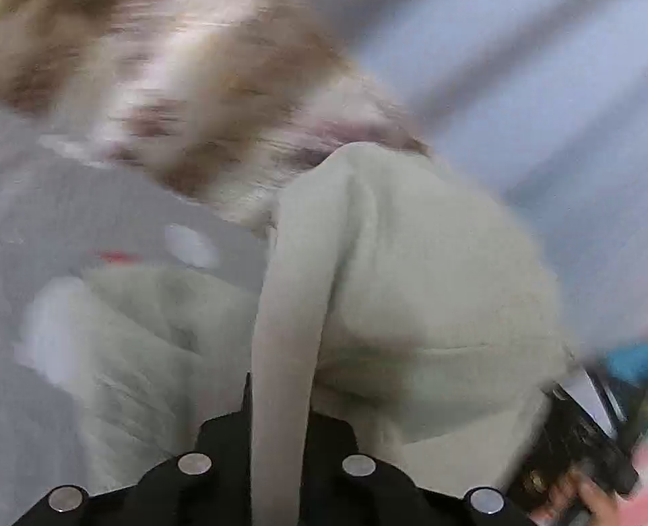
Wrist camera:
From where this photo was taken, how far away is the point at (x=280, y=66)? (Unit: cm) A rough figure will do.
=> 53
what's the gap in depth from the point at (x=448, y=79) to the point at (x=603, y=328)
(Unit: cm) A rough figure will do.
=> 49
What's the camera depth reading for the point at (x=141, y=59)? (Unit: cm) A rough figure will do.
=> 36
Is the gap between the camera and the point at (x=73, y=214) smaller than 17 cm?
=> No.
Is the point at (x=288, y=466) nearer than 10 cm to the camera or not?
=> Yes.
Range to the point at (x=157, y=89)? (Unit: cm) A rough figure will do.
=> 37
